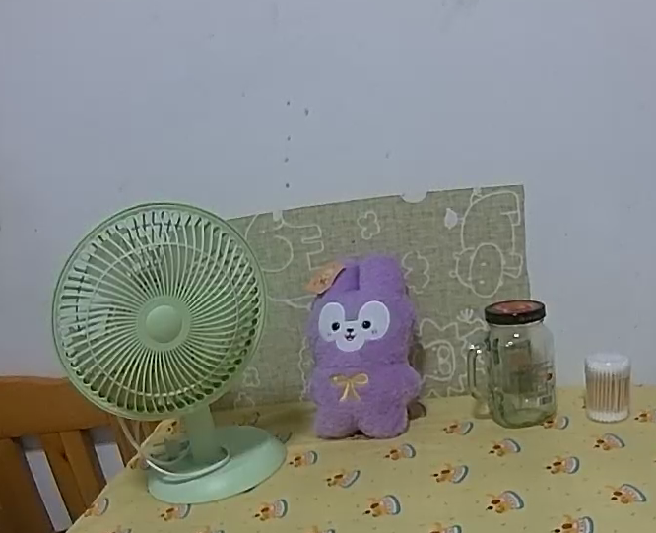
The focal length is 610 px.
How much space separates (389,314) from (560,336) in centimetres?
24.0

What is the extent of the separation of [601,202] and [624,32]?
239 mm

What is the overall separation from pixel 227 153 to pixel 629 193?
0.531 meters

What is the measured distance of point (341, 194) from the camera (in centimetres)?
79.5

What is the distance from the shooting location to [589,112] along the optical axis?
0.718 m

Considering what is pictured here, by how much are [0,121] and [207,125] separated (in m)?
0.375

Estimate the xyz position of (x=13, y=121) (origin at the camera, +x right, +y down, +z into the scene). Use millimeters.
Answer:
(-503, -259, 865)

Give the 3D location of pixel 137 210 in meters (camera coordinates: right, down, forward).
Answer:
(-0.179, -0.059, 0.553)

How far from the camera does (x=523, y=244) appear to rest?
76.0 centimetres

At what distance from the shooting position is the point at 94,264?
21.60 inches

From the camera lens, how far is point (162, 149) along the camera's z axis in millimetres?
829

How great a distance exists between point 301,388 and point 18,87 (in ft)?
2.186

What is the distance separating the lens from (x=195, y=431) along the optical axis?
68.3 centimetres

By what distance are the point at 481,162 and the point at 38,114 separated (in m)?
0.658

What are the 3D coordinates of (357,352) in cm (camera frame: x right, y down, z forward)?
(3.4, 10.1, 71.4)

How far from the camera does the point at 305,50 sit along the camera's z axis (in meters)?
0.775

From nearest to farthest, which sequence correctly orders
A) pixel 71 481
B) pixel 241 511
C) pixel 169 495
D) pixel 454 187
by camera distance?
pixel 241 511 → pixel 169 495 → pixel 454 187 → pixel 71 481

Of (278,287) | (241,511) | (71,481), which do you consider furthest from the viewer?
(71,481)

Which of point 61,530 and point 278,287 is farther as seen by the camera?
point 61,530

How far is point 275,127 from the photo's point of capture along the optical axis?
79.7 cm

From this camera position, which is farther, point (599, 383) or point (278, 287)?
point (278, 287)

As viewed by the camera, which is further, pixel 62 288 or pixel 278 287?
pixel 278 287

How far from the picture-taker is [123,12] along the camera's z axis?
2.656 ft
